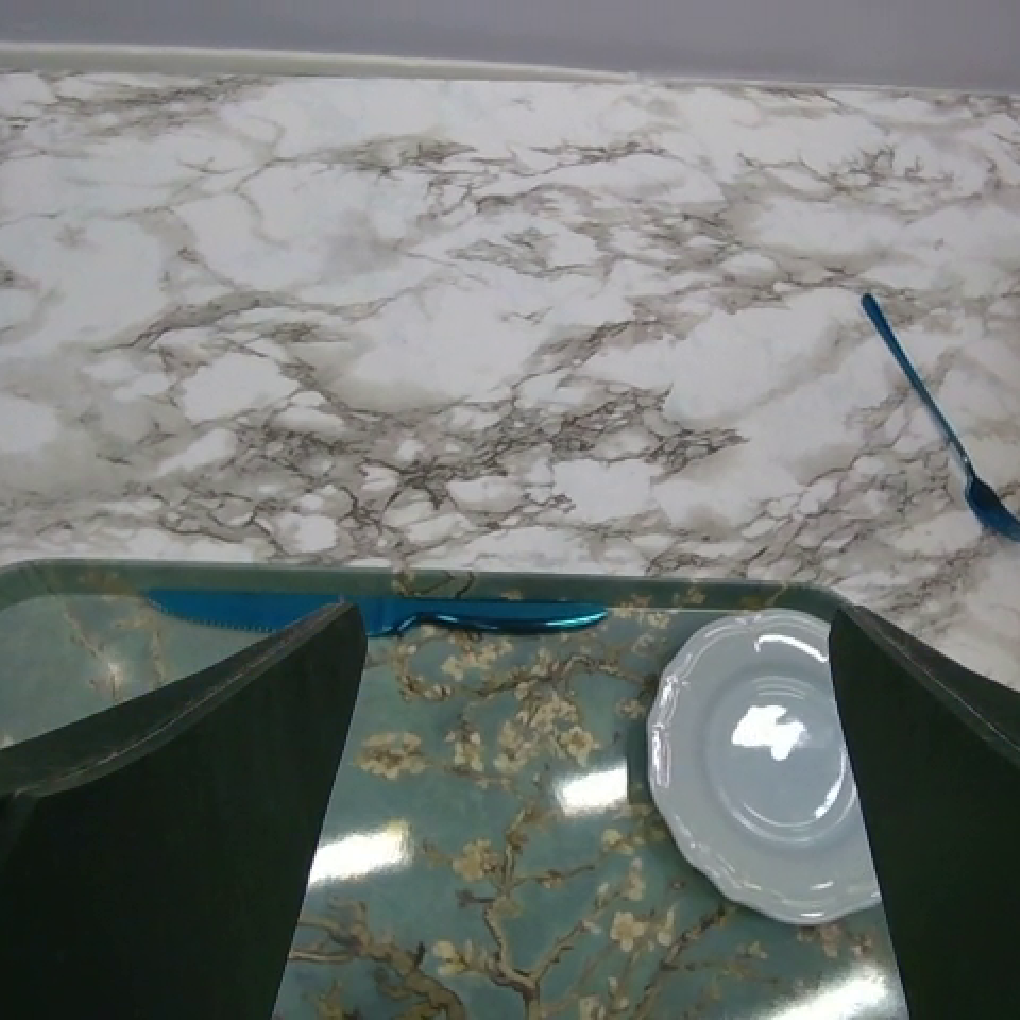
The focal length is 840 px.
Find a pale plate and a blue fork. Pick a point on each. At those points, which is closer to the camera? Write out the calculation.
Pale plate: pixel (749, 770), depth ≈ 40.5 cm
Blue fork: pixel (980, 498), depth ≈ 54.0 cm
Compare the depths: 40.5 < 54.0
Closer to the camera: pale plate
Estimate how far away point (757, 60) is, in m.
0.69
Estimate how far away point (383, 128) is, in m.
0.56
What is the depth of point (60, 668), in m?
0.36
